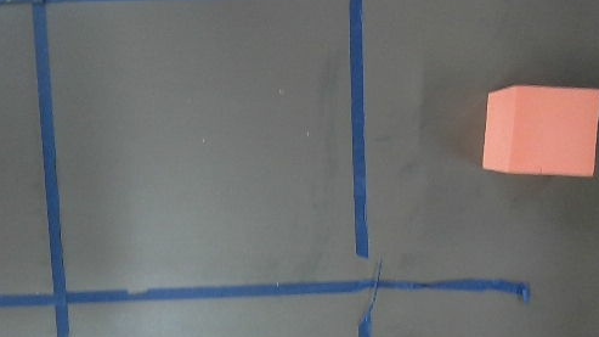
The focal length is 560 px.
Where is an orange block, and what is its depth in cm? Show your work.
Position in the image: (541, 128)
Edges: (486, 127), (596, 133)
Apparent span = sqrt((596 - 486)^2 + (133 - 127)^2) = 110 px
Physical span: about 7.8 cm
Depth = focal length * physical span / apparent span = 560 * 7.8 / 110 = 39.7 cm
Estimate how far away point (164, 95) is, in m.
0.439
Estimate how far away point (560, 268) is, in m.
0.459
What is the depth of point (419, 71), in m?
0.440
